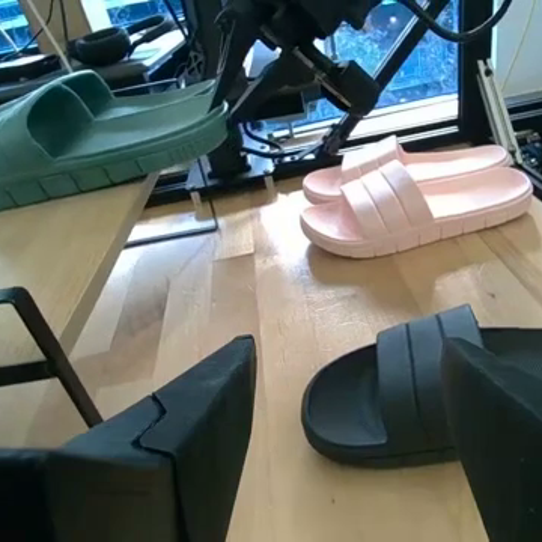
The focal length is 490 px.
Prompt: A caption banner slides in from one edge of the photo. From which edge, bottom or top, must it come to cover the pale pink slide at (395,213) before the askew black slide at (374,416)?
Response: top

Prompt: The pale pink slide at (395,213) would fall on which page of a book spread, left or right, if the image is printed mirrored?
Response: left

